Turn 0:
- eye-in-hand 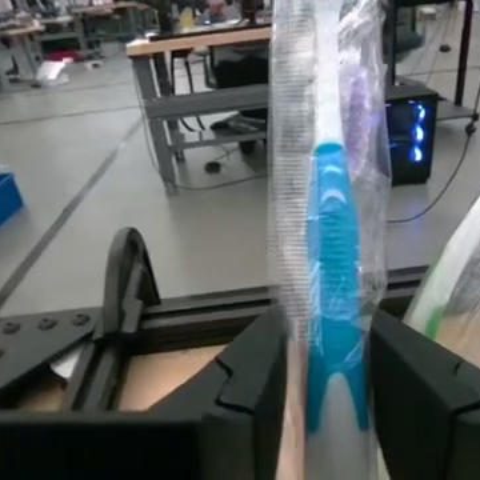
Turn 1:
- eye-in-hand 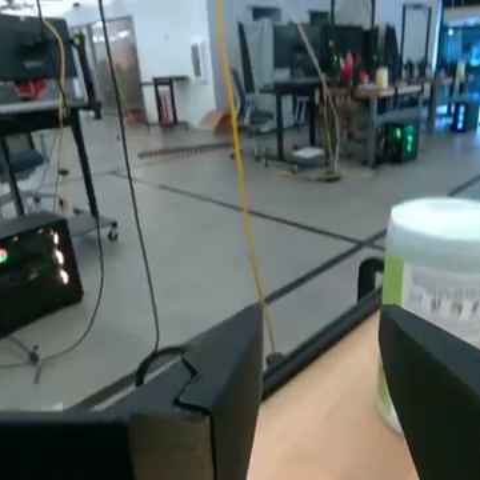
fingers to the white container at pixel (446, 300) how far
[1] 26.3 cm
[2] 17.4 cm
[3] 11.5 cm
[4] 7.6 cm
[1] 26.3 cm
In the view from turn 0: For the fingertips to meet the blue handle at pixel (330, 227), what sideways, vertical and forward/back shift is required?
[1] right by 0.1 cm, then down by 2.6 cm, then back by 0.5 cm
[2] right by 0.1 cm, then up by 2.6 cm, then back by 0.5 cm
[2] right by 0.1 cm, then up by 2.6 cm, then back by 0.5 cm
